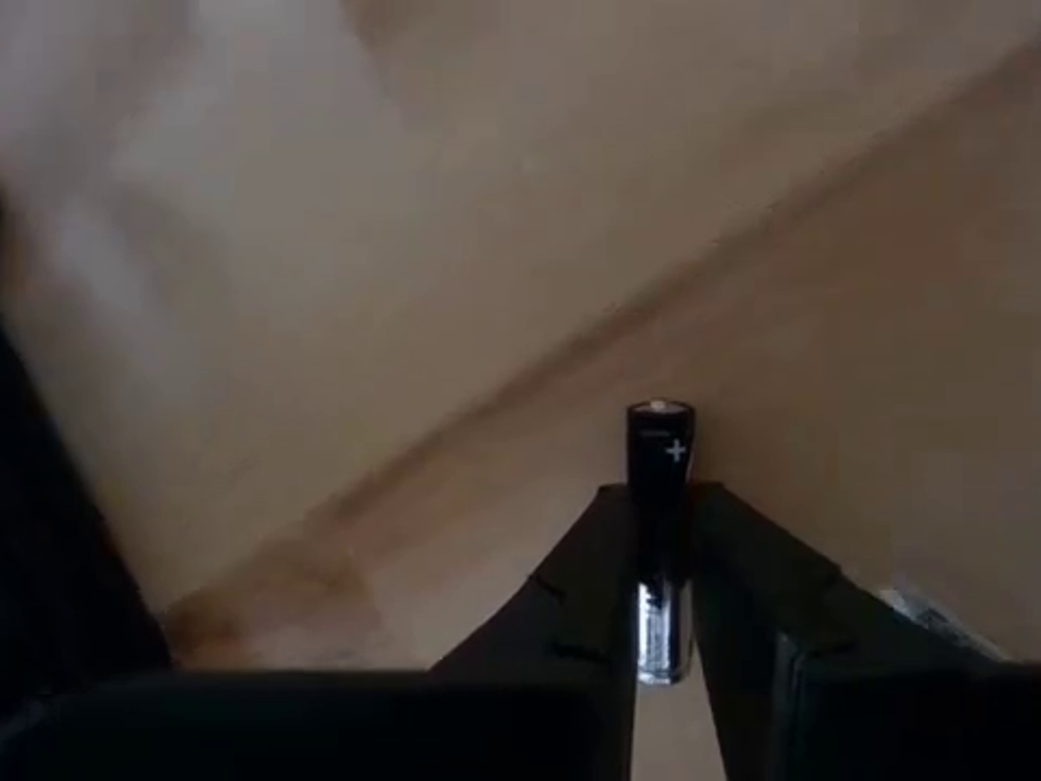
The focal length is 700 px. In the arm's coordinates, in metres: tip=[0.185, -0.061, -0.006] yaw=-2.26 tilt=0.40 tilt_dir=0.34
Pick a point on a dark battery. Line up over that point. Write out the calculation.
Dark battery: at (660, 443)
Spot straight below the gripper: (659, 508)
Gap right in the image ~ 0.003 m
Gap up in the image ~ 0.013 m
Image right, in the arm's axes = (cos(yaw), sin(yaw)) = (cos(-2.26), sin(-2.26)) = (-0.636, -0.772)
Image up, in the arm's axes = (-sin(yaw), cos(yaw)) = (0.772, -0.636)
Move = gap right * image right + gap up * image up = 0.003 * (-0.636, -0.772) + 0.013 * (0.772, -0.636) = (0.008, -0.011) m
Goal = tip + move = (0.185, -0.061) + (0.008, -0.011) = (0.193, -0.072) m
Length of the move = sqrt(0.008**2 + (-0.011)**2) = 0.014 m
Lined up before moving (within 0.02 m)? 0.014 < 0.02, so yes
